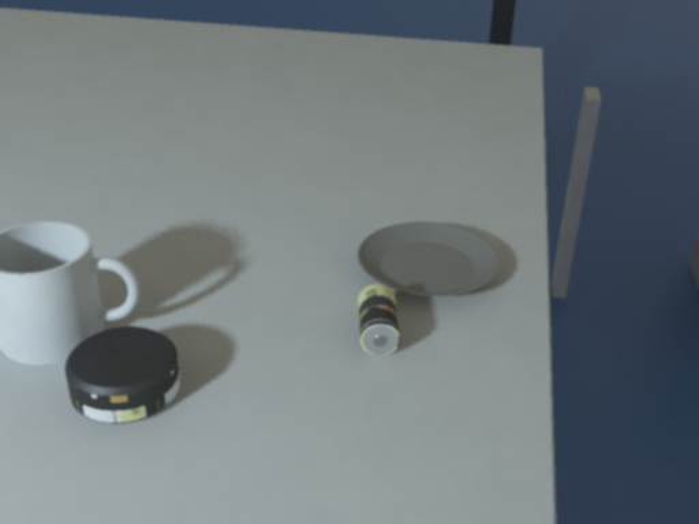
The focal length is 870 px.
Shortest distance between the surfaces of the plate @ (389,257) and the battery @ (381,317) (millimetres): 18
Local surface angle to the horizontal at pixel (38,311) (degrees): 90
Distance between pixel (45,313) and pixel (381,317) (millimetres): 270
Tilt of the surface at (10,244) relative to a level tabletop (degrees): 90
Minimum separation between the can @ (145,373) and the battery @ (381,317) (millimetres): 150
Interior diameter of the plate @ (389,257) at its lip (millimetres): 134
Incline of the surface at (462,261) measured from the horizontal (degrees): 1
